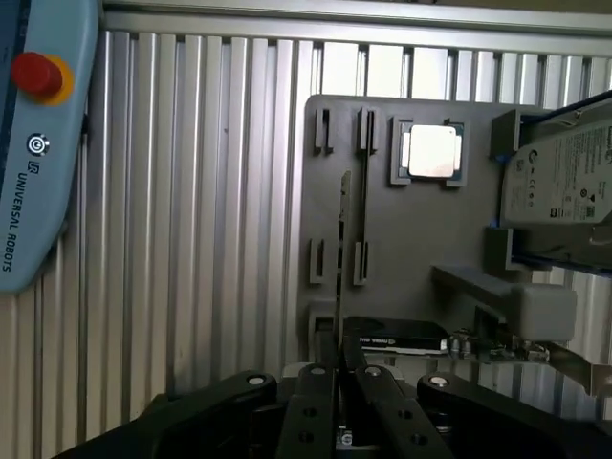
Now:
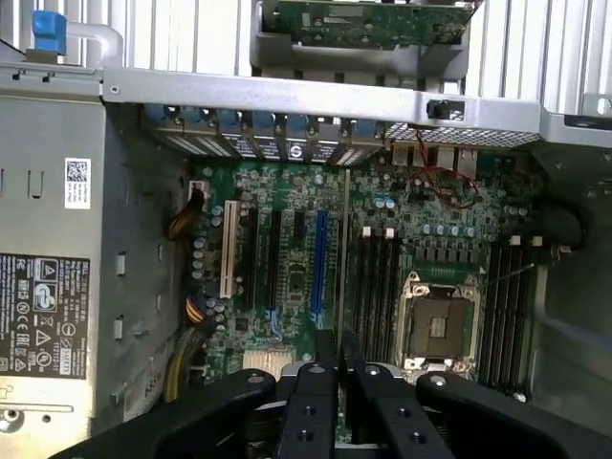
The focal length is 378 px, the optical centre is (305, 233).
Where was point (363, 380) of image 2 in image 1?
on the gripper
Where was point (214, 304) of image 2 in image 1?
out of view
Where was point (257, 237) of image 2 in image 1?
out of view
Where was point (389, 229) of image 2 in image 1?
out of view
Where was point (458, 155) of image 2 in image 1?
out of view
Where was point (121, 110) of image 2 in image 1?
out of view
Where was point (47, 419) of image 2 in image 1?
out of view
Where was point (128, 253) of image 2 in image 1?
out of view
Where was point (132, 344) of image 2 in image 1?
out of view
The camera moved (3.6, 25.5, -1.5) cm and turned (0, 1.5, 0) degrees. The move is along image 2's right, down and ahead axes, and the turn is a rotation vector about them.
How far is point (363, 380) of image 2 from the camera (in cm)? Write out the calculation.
Same point in image 1: it moves with the camera, so can't triangulate
Estimated depth: about 10.4 cm
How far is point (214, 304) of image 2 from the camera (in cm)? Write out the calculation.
Same point in image 1: out of view, so can't triangulate
Estimated depth: about 34.3 cm
